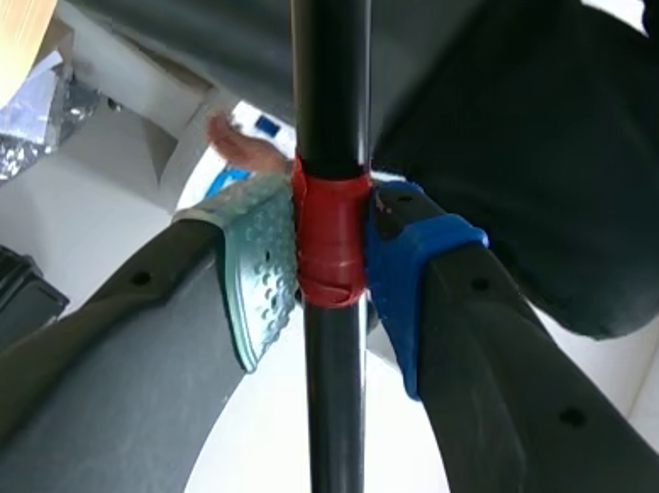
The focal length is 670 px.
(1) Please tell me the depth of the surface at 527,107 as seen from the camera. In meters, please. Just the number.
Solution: 0.759
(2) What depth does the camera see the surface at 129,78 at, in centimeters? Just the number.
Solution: 201.0
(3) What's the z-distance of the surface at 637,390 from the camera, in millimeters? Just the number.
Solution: 2518
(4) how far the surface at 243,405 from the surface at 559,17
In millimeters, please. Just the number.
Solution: 1825
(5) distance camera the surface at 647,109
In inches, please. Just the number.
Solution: 29.2
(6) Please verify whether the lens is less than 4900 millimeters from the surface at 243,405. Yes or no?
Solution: Yes.
